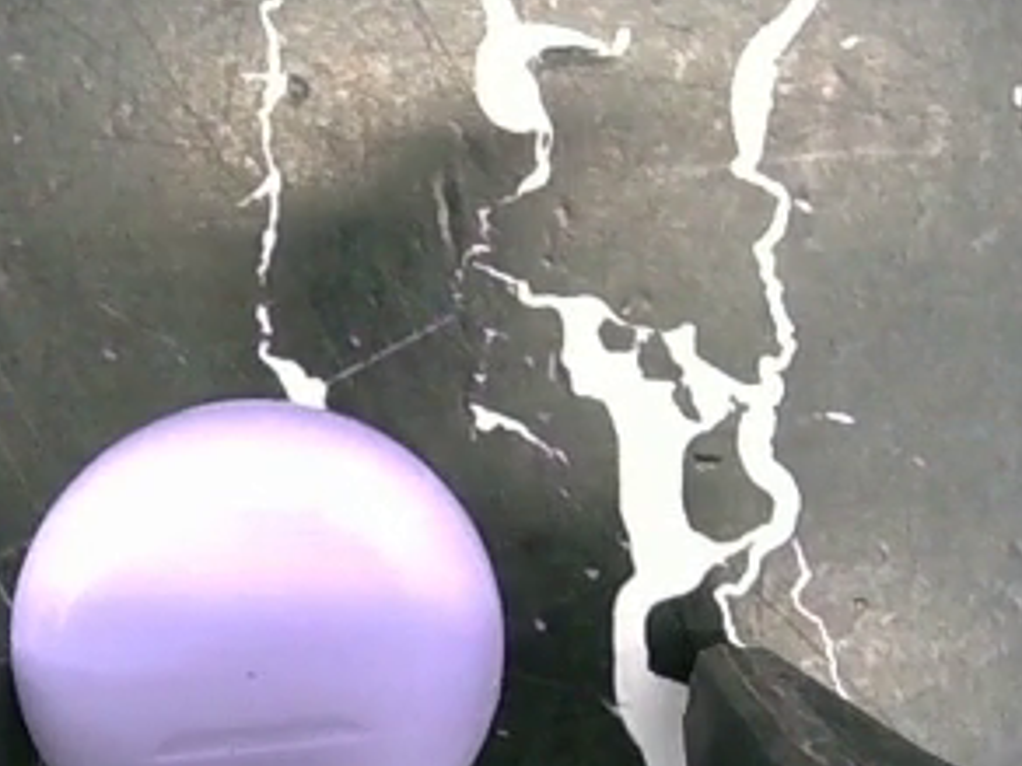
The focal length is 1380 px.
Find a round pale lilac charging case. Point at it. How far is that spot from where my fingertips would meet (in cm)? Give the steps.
Where the fingertips would meet: pixel (361, 672), depth ≈ 14.9 cm
Round pale lilac charging case: pixel (260, 617), depth ≈ 13.2 cm
Forward = object depth − fingertip depth = 13.2 − 14.9 = -1.7 cm
Right of the fingertips ≈ -0.9 cm
Down from the fingertips ≈ -0.7 cm
Distance = √(forward² + right² + down²) = √((-1.7)² + (-0.9)² + (-0.7)²) = 2.0 cm
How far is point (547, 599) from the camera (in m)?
0.15
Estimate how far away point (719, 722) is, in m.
0.14
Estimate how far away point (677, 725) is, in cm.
15.6
